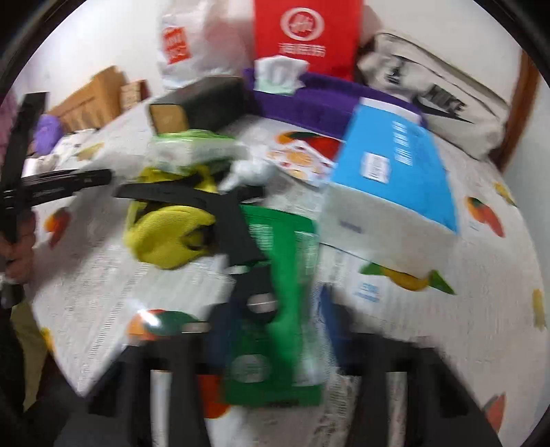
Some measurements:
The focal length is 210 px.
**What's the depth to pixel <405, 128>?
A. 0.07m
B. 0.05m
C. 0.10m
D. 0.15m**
D

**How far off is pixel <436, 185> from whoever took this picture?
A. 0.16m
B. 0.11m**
B

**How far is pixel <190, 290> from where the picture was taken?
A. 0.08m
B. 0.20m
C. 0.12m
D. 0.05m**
C

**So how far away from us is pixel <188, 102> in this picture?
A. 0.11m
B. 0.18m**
B

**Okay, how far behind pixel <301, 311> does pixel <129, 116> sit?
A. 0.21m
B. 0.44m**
A

